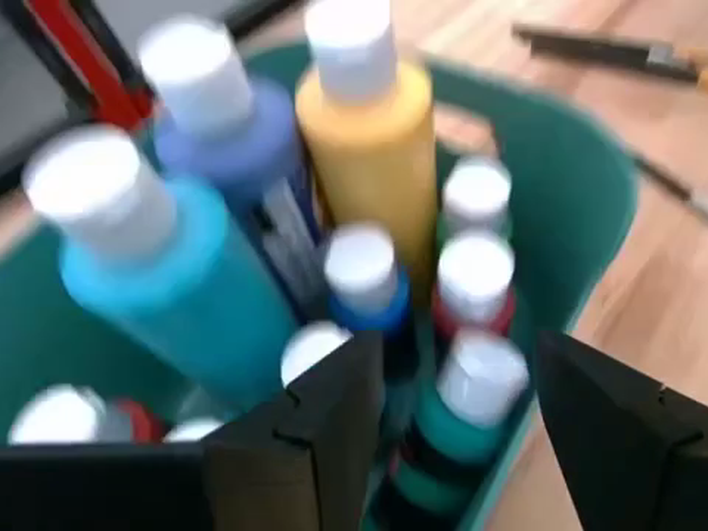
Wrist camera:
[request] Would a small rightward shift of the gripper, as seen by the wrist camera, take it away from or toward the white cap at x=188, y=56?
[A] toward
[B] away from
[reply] [B] away from
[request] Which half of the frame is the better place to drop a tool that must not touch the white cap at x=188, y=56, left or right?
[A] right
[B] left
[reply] [A] right
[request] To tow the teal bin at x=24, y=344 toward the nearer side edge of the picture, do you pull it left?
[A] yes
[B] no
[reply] [A] yes
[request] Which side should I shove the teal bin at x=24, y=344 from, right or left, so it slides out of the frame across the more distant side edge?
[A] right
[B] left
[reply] [B] left
